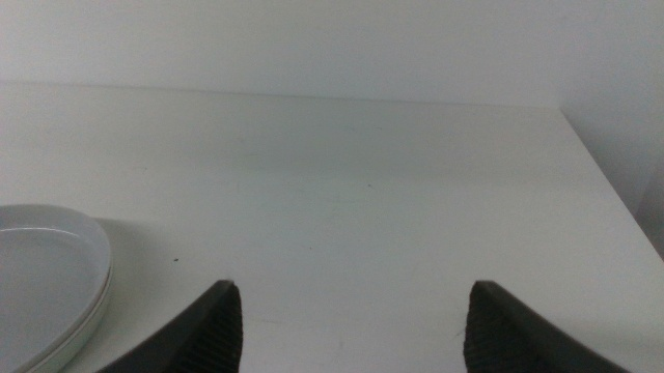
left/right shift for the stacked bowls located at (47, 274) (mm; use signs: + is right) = -211
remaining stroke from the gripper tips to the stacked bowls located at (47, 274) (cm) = 19
